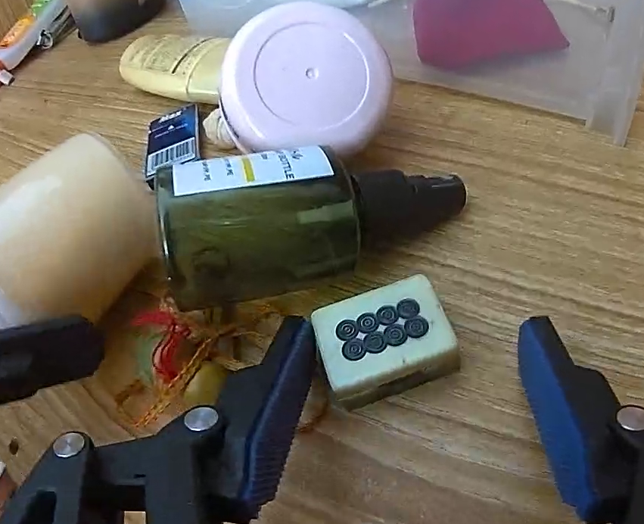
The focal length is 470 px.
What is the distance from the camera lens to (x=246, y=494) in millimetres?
69

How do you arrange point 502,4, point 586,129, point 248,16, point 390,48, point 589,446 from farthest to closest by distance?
point 248,16 → point 390,48 → point 586,129 → point 502,4 → point 589,446

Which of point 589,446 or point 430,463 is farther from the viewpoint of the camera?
point 430,463

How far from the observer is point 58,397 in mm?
147

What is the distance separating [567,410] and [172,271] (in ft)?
0.307

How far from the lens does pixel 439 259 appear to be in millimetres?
144

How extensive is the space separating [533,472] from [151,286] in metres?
0.136

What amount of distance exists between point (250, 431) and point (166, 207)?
0.058 m

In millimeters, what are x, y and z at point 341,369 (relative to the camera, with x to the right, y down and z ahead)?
(4, 27, 114)

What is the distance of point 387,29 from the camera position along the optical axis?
0.590 ft

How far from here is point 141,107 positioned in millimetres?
248

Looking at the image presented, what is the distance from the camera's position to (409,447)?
11.3 cm

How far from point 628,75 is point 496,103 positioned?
2.45 inches

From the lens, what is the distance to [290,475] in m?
0.116

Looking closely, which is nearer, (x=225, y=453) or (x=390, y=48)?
(x=225, y=453)

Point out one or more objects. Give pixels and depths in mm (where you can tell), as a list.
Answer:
- mahjong tile (387, 338): 116 mm
- pink round case (306, 79): 147 mm
- clear bin (635, 13)
- red pouch (482, 18): 149 mm
- green bottle (269, 226): 116 mm

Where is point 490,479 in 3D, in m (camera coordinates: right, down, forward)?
(0.039, 0.056, 0.103)

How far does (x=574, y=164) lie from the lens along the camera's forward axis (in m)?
0.152
